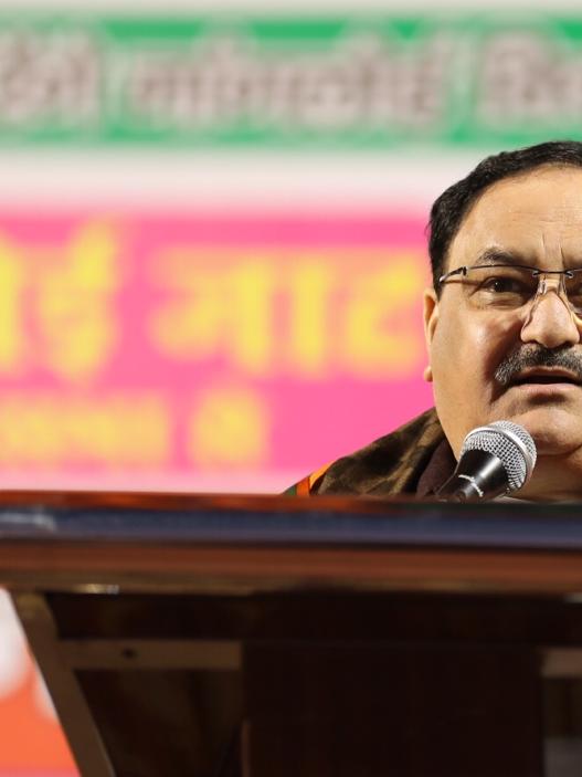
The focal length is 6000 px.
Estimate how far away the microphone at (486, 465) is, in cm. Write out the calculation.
Opposite edges: (436, 493), (532, 438)
Real size across the view ~ 6.6 cm
Size in pixels = sqrt((532 - 436)**2 + (493 - 438)**2) = 111 px
Distance from the camera = focal length * real size / size in pixels = 6000 * 6.6 / 111 = 356.8 cm
